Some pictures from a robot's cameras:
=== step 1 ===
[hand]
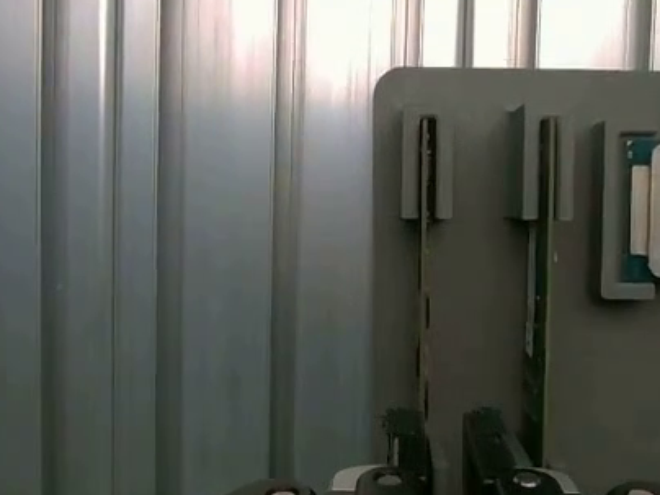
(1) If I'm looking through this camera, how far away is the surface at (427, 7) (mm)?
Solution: 214 mm
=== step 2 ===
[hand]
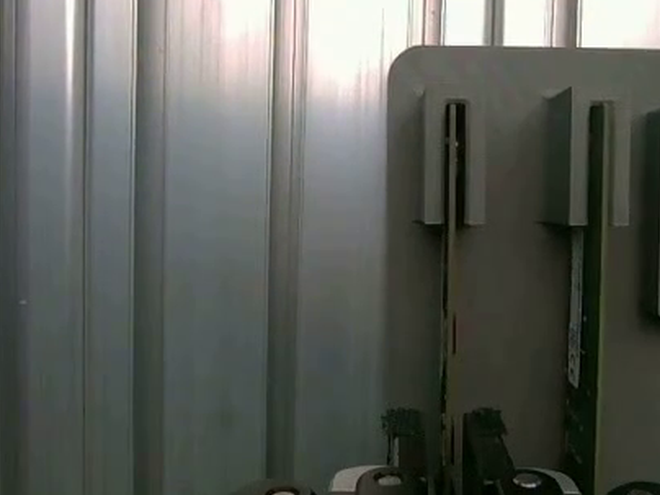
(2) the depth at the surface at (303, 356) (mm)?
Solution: 190 mm
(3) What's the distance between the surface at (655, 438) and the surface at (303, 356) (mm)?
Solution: 105 mm
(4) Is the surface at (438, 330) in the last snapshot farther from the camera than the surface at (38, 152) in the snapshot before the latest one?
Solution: No
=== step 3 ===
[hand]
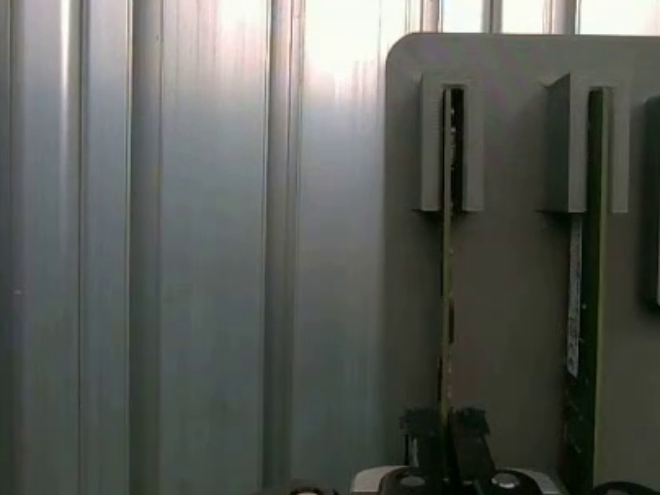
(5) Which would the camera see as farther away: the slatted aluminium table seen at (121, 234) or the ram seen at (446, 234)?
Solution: The slatted aluminium table
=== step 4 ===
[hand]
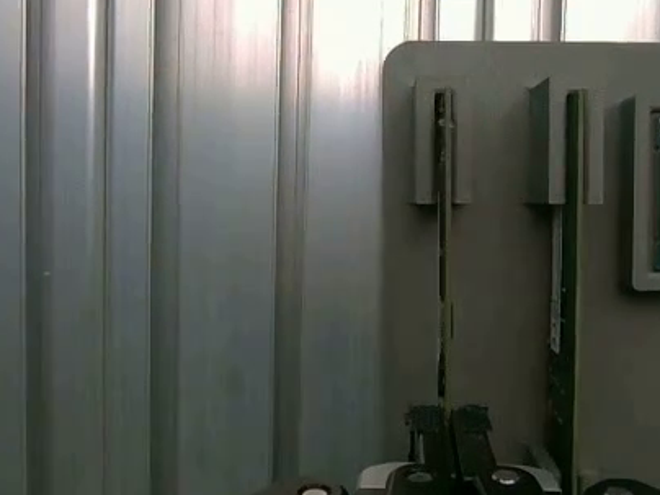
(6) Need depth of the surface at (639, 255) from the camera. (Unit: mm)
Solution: 181 mm
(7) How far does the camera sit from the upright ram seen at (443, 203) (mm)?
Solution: 185 mm
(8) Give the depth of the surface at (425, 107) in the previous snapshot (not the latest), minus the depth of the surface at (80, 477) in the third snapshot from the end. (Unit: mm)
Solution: -40 mm
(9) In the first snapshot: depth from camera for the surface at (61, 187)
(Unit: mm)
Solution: 227 mm
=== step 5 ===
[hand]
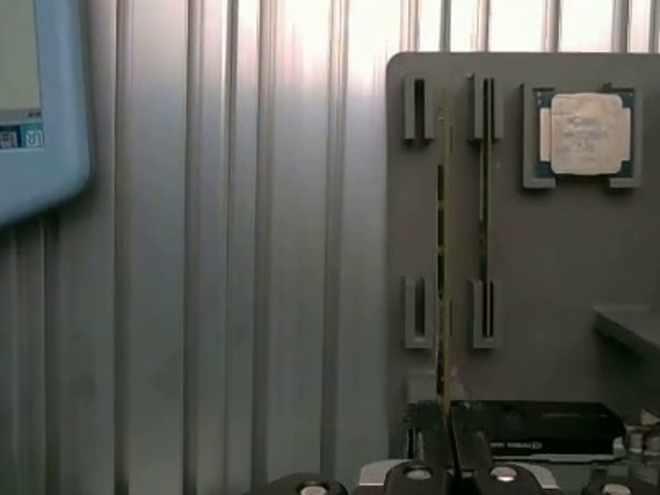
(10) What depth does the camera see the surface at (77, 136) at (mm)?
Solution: 337 mm
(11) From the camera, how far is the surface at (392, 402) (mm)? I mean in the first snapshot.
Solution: 219 mm
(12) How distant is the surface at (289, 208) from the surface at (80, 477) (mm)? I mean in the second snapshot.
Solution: 101 mm
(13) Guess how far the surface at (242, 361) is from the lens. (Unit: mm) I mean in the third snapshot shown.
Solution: 191 mm
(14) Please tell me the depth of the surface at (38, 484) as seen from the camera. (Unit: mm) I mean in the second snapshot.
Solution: 200 mm
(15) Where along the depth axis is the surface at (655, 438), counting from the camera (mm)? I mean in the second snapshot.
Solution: 179 mm
